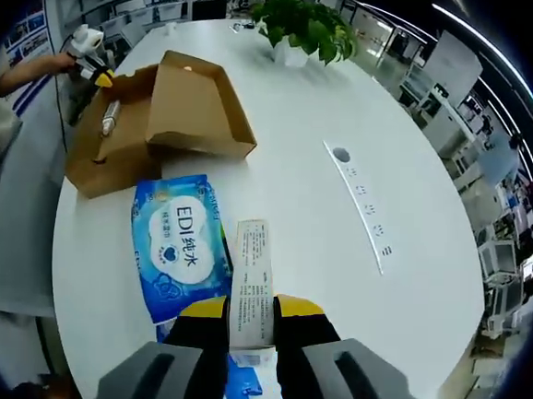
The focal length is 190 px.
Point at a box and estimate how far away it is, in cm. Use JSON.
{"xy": [154, 120], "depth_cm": 23.1}
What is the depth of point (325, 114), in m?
0.417
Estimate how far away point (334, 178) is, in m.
0.331
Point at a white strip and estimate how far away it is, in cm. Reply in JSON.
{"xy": [253, 282], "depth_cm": 11.7}
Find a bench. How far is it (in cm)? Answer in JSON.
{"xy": [324, 242], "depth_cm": 27.7}
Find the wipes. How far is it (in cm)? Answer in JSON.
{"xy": [180, 242], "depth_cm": 21.2}
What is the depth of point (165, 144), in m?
0.222
